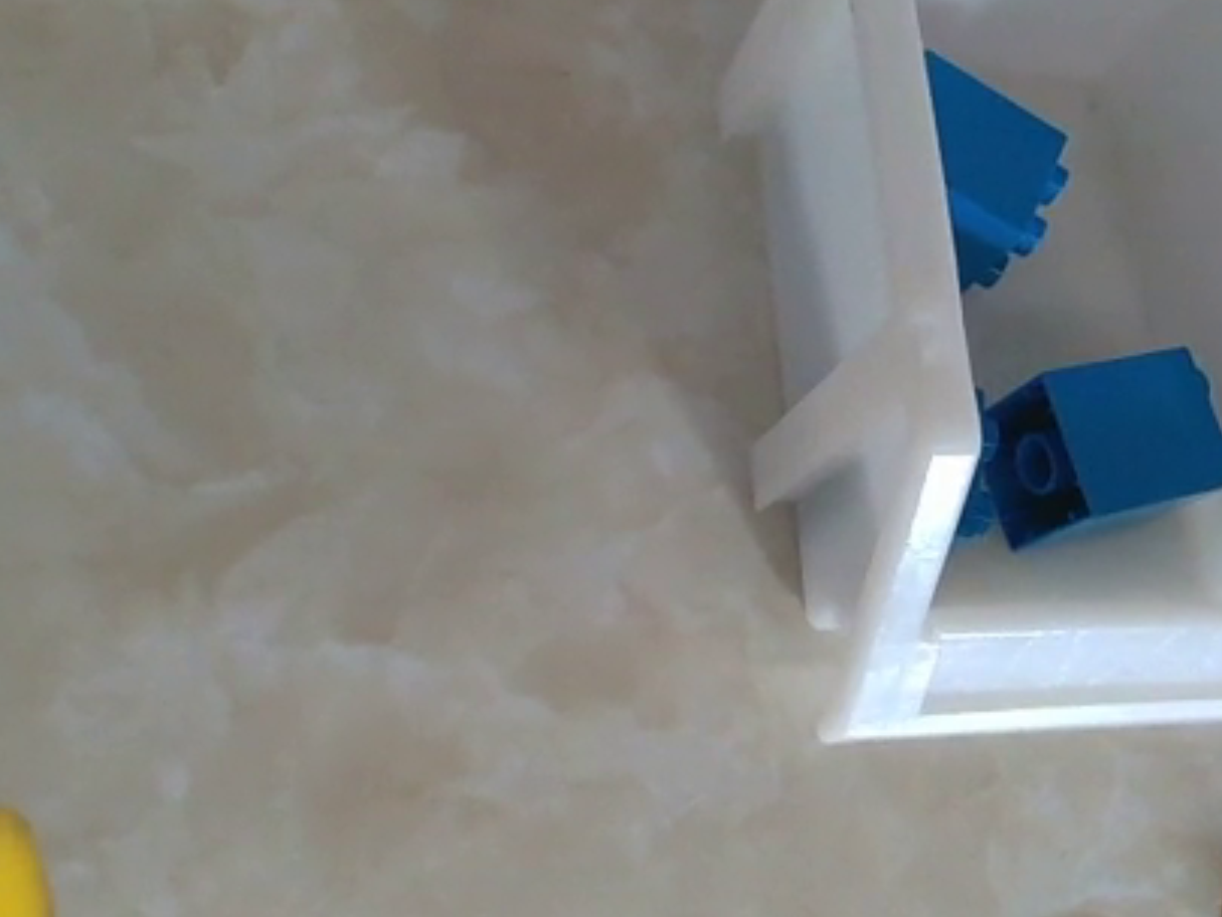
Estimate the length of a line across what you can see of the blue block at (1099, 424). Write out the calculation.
Real size ≈ 3.2 cm
Edges: (1082, 365), (1125, 513)
Size in the image = √((1125 − 1082)² + (513 − 365)²) = 154 px
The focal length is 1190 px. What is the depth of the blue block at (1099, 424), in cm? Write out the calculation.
Depth = focal length × real size / size in the image = 1190 × 3.2 / 154 = 24.7 cm
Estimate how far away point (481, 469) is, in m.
0.244
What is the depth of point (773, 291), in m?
0.274
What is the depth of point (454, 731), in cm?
22.6
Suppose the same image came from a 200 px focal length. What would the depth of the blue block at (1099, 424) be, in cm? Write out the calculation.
Depth = focal length × real size / size in the image = 200 × 3.2 / 154 = 4.2 cm
